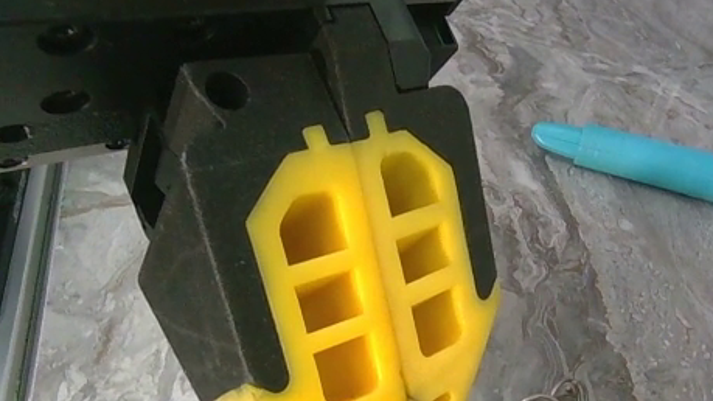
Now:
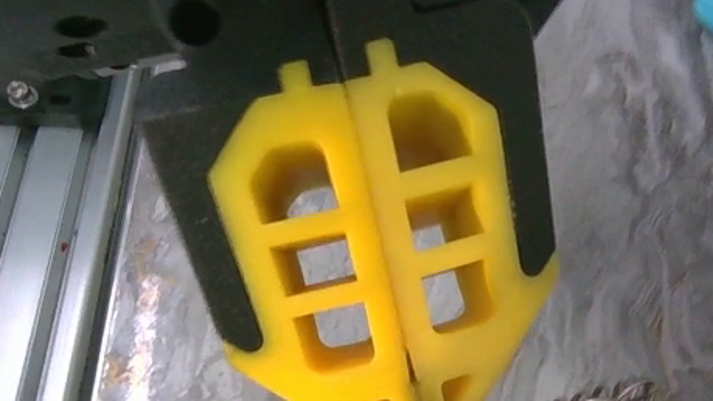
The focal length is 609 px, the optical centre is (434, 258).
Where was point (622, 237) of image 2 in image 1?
[516, 334]
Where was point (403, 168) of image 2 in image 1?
moved
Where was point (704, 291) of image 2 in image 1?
[601, 366]
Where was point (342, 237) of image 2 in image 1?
moved
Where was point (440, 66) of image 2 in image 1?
moved
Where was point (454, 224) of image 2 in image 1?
moved
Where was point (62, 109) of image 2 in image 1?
out of view
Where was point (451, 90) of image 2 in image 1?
moved
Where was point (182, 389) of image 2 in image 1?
out of view
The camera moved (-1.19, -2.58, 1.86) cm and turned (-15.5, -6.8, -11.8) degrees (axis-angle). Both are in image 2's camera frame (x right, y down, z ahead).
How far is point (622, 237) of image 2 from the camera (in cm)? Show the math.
Match in image 1: (516, 334)
Lens distortion: small
Corrected for the turn = (516, 334) rotated by (15.5, 6.8, 11.8) degrees = (590, 192)
Disparity in y = 192 − 237 = -45 px
Pixels from centre = 192 − 258 = -66 px
Depth = (focal length × move down − pixels from centre × move ahead) ÷ disparity = (609 × (-2.58) − (-66) × 1.86) ÷ (-45) = (-1571.22 − (-122.76)) ÷ (-45) = -1448.46 ÷ (-45) = 32.2 cm
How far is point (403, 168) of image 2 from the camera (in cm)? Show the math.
Match in image 1: it moved, so can't triangulate
Estimated depth ≈ 9.1 cm
